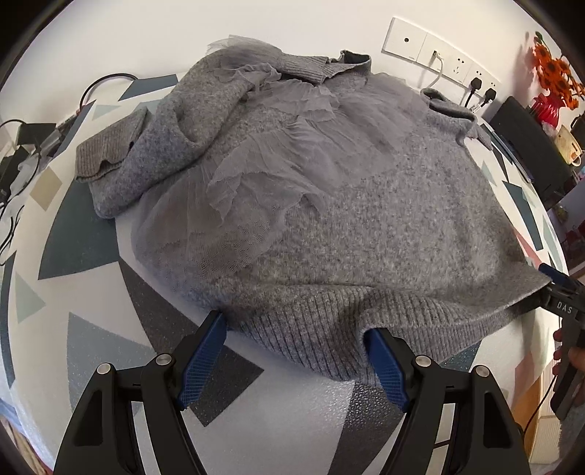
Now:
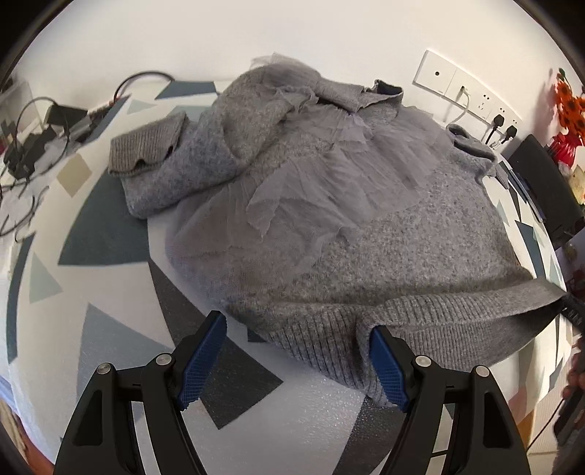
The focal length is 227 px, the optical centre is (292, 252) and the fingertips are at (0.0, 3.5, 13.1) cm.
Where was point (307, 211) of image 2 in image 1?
[271, 184]
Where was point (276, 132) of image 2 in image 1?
[239, 112]
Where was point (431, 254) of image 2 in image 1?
[413, 218]
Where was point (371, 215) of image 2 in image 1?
[342, 182]
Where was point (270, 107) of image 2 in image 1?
[228, 88]
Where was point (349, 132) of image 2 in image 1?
[314, 103]
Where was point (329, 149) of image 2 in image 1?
[294, 121]
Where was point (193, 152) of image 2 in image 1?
[148, 143]
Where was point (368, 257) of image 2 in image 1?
[342, 227]
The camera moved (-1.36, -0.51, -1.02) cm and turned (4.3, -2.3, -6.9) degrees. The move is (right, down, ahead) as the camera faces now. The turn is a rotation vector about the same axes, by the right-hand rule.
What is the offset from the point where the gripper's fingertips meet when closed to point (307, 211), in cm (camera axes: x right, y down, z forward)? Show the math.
In image 1: (271, 184)
Lens distortion: small
With the camera's turn undone = (271, 184) rotated by (-4.3, 2.3, 6.9) degrees = (288, 201)
Shift in x = 288 − 307 = -19 px
Pixels from centre = 288 − 292 = -4 px
Depth = (focal length × move right − pixels from centre × move ahead) / shift = (227 × (-1.36) − (-4) × (-1.02)) / (-19) = (-308.72 − 4.08) / (-19) = -312.8 / (-19) = 16.5 cm
Right of the camera = (x − centre x) × depth / focal length = (307 − 292) × 16.5 / 227 = 1.1 cm
Down from the camera = (y − centre y) × depth / focal length = (211 − 252) × 16.5 / 227 = -3.0 cm
From the fingertips = (right, down, depth) − fingertips = (1.1, -3.0, 16.5) − (0.0, 3.5, 13.1) = (1.1, -6.5, 3.4) cm
Between the fingers? no
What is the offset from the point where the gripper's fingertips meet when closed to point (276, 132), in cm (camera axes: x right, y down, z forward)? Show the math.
In image 1: (239, 112)
Lens distortion: too large to triangulate
Depth by eye ≈ 20.6 cm
Right of the camera ≈ -1.5 cm
Down from the camera ≈ -12.2 cm
From the fingertips = (right, down, depth) − fingertips = (-1.5, -12.2, 20.6) − (0.0, 3.5, 13.1) = (-1.5, -15.7, 7.5) cm
Between the fingers? no
